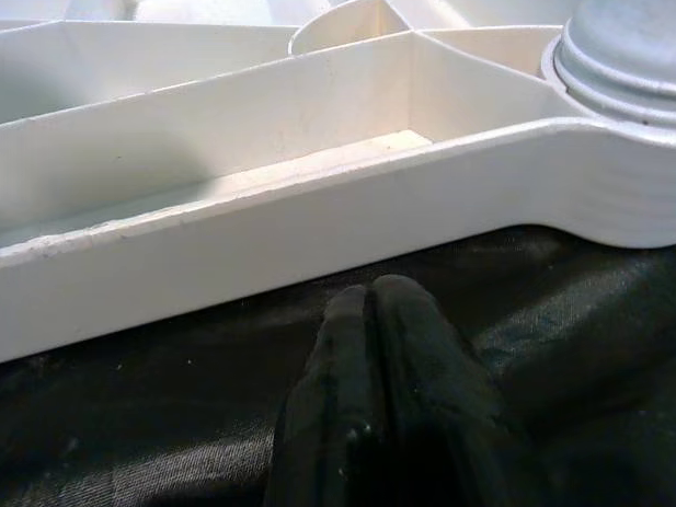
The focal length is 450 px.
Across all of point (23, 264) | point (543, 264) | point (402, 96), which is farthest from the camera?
point (402, 96)

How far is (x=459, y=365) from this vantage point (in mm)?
64

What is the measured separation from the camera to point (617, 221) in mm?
134

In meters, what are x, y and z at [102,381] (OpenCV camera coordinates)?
(-0.069, 0.037, 0.130)

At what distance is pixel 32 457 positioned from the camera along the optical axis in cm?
11.6

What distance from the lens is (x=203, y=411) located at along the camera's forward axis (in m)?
0.120

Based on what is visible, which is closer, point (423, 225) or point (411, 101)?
point (423, 225)

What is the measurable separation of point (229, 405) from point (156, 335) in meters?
0.036

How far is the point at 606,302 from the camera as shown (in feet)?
0.420

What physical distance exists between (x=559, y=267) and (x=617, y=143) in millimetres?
41

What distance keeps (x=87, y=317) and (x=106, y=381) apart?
0.066ft

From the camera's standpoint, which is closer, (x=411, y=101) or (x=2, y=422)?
(x=2, y=422)

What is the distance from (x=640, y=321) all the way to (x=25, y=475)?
6.62 inches

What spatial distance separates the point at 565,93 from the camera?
0.122 meters

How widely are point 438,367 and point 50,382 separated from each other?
0.123m

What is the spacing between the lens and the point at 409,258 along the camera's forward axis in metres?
0.145

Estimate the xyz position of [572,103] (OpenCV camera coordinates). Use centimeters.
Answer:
(6.5, -4.1, 12.1)

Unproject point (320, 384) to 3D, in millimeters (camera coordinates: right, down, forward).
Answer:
(-2, 19, 63)

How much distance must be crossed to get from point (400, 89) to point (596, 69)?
0.099 meters

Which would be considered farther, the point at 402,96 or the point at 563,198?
the point at 402,96

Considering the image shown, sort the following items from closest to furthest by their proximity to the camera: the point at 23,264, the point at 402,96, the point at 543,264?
the point at 23,264
the point at 543,264
the point at 402,96

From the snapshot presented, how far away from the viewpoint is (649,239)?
137 mm

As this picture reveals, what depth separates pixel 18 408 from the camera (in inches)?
4.96
